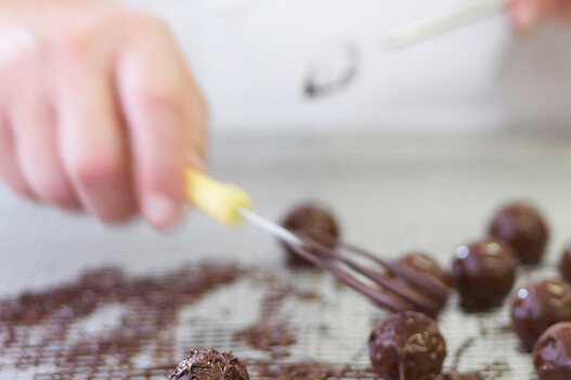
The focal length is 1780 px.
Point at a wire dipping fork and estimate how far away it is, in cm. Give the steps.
Position in the image: (321, 256)
Opposite edges: (185, 184), (440, 308)
Apparent size = √((440 - 185)² + (308 - 184)²) = 284 px
Real size ≈ 9.9 cm
Depth = focal length · real size / apparent size = 1780 · 9.9 / 284 = 62.0 cm
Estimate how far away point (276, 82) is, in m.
0.843
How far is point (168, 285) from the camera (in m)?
0.644
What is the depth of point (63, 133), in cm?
61.2
